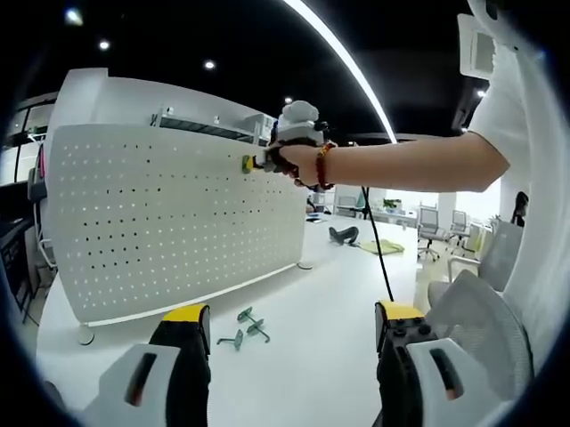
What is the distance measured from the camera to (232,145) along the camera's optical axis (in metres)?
0.392

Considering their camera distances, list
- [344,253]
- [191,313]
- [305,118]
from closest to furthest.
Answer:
[191,313] → [305,118] → [344,253]

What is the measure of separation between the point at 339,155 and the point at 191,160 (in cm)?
27.5

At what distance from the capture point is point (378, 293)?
473 mm

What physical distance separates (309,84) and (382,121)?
66.09 inches

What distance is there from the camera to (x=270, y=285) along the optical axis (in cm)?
50.8

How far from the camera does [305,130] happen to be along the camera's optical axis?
0.952ft

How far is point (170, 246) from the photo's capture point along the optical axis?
0.316 m

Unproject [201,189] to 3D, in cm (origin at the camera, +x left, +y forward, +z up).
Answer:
(18.0, 35.4, 5.8)

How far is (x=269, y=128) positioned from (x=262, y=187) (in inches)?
116.48

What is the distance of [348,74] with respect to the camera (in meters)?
2.298

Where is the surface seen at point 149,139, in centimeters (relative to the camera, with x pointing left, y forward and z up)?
(25.0, 24.5, 14.1)

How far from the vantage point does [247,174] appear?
440 millimetres

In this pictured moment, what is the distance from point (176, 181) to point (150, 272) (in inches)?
7.40

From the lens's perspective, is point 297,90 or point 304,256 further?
point 297,90

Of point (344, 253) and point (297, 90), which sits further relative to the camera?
point (297, 90)

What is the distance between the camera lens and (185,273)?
348 millimetres

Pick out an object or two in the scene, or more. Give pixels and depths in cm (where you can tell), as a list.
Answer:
- mesh chair (482, 328)
- pegboard (168, 214): 30.6 cm
- white counter (311, 347): 27.9 cm
